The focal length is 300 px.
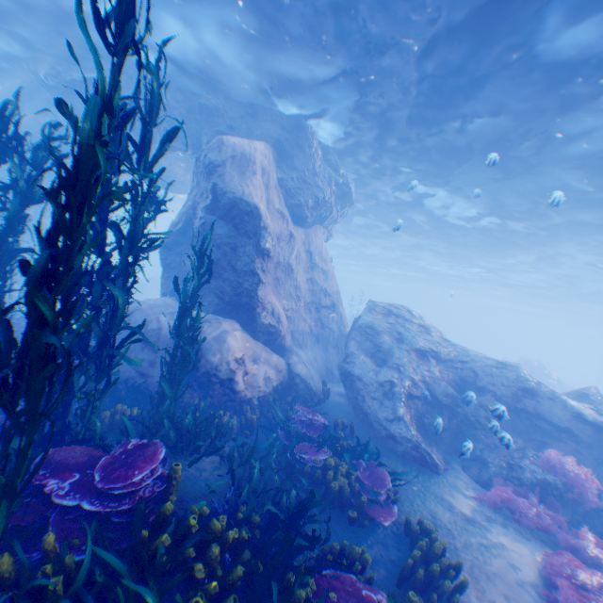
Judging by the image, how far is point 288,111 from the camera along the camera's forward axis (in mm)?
13711

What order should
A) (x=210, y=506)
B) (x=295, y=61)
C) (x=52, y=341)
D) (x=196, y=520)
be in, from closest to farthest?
(x=52, y=341) < (x=196, y=520) < (x=210, y=506) < (x=295, y=61)

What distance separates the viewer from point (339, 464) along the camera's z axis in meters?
6.75

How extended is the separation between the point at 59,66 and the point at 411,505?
22235 millimetres

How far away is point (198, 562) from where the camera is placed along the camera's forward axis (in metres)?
3.69

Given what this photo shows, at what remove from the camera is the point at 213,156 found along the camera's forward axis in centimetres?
1084

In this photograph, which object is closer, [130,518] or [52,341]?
[52,341]

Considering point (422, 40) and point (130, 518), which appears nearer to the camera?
point (130, 518)

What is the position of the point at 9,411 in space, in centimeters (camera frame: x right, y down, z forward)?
(-286, 108, 296)

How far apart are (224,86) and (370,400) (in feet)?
46.5

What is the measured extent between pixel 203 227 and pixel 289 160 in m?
6.30

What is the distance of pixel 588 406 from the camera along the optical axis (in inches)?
421

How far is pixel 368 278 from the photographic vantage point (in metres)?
65.8

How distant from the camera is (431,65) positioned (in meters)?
9.44

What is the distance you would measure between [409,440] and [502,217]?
16541 mm

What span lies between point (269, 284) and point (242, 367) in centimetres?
393

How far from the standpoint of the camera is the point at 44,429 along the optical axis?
4.77m

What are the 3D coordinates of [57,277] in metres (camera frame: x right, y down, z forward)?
(-2.36, -0.23, 2.92)

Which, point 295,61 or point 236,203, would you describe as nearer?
point 236,203

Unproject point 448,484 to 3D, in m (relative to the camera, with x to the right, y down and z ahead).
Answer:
(3.88, 4.86, 7.99)

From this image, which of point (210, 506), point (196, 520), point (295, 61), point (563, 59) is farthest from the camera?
point (295, 61)

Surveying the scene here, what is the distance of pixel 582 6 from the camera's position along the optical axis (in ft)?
22.6

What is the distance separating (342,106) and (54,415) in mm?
13683
